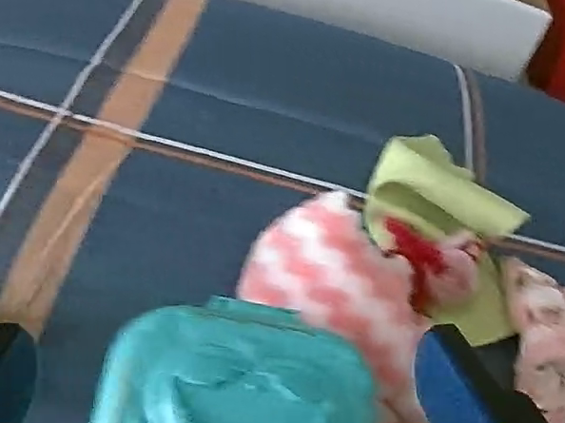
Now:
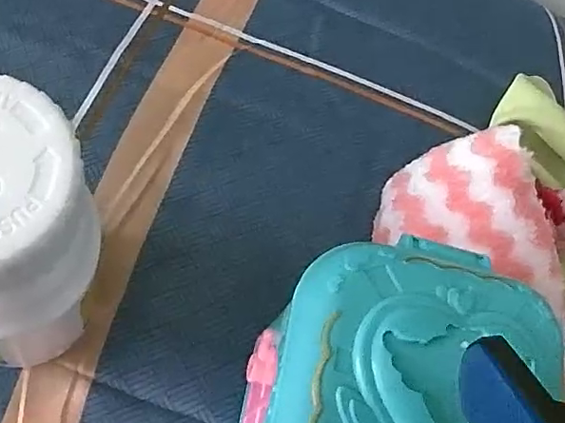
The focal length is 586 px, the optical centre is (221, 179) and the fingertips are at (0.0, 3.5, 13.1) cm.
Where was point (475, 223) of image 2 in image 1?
[310, 283]
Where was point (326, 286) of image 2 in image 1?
[129, 342]
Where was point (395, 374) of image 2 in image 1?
[182, 412]
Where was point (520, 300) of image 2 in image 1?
[319, 347]
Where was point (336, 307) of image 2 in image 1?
[135, 358]
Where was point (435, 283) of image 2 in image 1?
[228, 336]
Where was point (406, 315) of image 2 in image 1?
[195, 363]
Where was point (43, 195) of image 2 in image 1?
out of view
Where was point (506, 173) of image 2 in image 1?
[335, 234]
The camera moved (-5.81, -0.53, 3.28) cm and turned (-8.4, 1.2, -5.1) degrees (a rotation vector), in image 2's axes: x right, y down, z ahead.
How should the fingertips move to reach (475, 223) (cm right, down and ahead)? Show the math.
In image 1: (310, 283)
Lens distortion: too large to triangulate
Estimated depth ≈ 17.8 cm
Right of the camera ≈ 8.3 cm
Down from the camera ≈ 1.5 cm
Offset = (right, down, depth) − fingertips = (8.3, 1.5, 17.8) − (0.0, 3.5, 13.1) = (8.3, -2.0, 4.7) cm
If I closed now, would that point be between the fingertips? no
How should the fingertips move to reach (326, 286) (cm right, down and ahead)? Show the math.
In image 1: (129, 342)
Lens distortion: small
Corrected for the turn = (129, 342) rotated by (8.4, -1.2, 5.1) degrees = (109, 244)
Shift in x = 109 − 326 = -217 px
Pixels from centre = 109 − 221 = -112 px
Depth = (focal length × move right − pixels from centre × move ahead) / shift = (586 × (-5.81) − (-112) × 3.28) / (-217) = (-3404.66 − (-367.36)) / (-217) = -3037.3 / (-217) = 14.0 cm
Right of the camera = (x − centre x) × depth / focal length = (326 − 221) × 14.0 / 586 = 2.5 cm
Down from the camera = (y − centre y) × depth / focal length = (286 − 179) × 14.0 / 586 = 2.6 cm
Offset = (right, down, depth) − fingertips = (2.5, 2.6, 14.0) − (0.0, 3.5, 13.1) = (2.5, -0.9, 0.9) cm
If I closed now, would that point be between the fingertips? maybe
